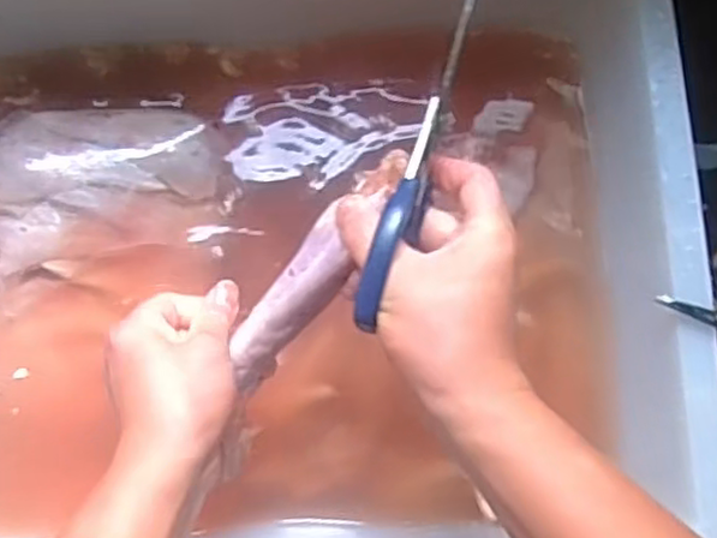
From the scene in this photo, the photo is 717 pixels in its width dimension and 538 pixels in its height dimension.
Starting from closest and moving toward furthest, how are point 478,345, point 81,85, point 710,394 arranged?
point 478,345 → point 710,394 → point 81,85

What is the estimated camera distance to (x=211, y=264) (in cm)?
53.5

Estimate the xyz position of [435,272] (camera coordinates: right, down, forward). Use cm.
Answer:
(3.5, 0.1, 37.6)

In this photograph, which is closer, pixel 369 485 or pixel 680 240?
pixel 680 240

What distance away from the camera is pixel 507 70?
1.819ft

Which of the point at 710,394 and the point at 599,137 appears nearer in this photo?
the point at 710,394

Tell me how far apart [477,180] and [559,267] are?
16.4cm

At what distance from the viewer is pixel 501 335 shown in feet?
1.20

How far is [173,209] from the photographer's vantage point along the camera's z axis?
0.53m

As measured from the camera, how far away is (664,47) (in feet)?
1.59

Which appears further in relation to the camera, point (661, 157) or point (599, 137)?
point (599, 137)

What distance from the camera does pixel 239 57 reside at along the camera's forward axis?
0.55 meters

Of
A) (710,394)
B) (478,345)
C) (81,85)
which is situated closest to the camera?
(478,345)

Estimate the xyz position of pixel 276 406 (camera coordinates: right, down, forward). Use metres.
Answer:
(-0.053, 0.090, 0.527)

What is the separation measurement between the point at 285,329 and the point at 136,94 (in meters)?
0.20

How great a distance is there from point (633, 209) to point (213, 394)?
0.27 meters

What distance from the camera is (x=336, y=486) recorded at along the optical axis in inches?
21.04

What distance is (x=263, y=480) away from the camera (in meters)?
0.52

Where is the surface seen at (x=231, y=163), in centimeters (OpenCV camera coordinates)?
(-8.6, -7.1, 54.3)

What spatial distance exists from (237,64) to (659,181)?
27.8 cm

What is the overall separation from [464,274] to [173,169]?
0.24 m

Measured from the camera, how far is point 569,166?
1.783 feet
